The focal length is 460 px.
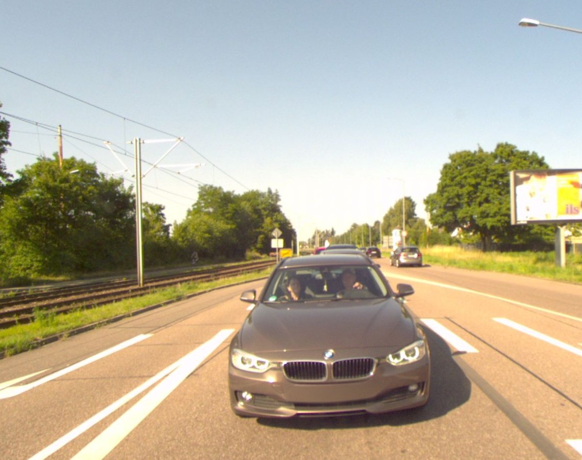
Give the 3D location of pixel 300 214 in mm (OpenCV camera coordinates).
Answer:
(2398, -2497, 80360)

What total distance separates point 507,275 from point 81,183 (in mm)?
28407

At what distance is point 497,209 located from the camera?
53297 millimetres

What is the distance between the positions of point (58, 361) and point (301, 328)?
571 centimetres

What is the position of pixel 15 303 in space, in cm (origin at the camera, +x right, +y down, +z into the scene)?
(-1039, 288, 1891)

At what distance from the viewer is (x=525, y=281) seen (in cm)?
1914

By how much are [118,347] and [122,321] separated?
3.18m

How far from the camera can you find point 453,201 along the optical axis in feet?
191

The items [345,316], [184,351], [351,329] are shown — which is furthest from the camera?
[184,351]

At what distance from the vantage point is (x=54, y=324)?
10.8m

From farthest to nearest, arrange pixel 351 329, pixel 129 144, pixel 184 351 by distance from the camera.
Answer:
pixel 129 144
pixel 184 351
pixel 351 329

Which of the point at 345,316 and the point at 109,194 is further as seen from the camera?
the point at 109,194

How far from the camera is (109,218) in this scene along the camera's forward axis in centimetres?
4106

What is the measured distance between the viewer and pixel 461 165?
58300 millimetres

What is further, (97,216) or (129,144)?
(97,216)

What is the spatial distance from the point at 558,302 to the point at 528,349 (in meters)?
6.73

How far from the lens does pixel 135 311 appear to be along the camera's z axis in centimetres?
1309

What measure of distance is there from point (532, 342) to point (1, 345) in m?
9.63

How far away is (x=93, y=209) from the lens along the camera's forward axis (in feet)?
121

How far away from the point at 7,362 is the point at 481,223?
5531 centimetres

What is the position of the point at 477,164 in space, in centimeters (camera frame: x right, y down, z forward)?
(2422, -836, 5737)

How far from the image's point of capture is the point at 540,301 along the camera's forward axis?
12.6m
